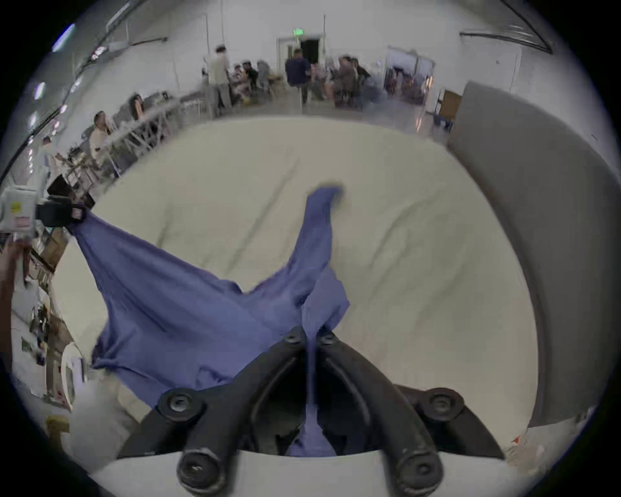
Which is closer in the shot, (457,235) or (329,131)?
(457,235)

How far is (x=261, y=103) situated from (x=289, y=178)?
467.8 cm

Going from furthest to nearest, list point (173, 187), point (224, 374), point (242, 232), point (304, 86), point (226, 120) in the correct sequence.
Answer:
point (304, 86)
point (226, 120)
point (173, 187)
point (242, 232)
point (224, 374)

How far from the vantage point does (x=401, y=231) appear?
0.400 m

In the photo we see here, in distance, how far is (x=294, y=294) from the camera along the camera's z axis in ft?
0.941

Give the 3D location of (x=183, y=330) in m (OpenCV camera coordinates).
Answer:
(-0.157, 0.101, 0.178)

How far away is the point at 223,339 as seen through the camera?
171mm

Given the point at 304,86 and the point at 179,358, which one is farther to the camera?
the point at 304,86

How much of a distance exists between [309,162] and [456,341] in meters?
0.630

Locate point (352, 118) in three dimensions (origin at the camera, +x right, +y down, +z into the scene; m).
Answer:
(0.744, -2.281, 2.665)

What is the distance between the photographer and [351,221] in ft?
1.354

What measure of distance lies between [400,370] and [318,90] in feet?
14.272

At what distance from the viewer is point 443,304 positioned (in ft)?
0.967

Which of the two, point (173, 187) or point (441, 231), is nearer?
point (441, 231)

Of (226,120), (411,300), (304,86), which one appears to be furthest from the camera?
(304,86)

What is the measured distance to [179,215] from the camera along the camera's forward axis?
42.3 cm

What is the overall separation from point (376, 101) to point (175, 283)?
6.007 metres

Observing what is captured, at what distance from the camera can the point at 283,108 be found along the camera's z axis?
302.4 centimetres

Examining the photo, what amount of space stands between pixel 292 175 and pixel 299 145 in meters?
0.229

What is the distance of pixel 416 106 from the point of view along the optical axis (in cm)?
467.0

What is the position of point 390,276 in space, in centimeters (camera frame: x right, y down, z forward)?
(15.5, 5.4, 33.3)

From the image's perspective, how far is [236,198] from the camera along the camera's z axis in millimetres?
455

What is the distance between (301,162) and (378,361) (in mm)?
582
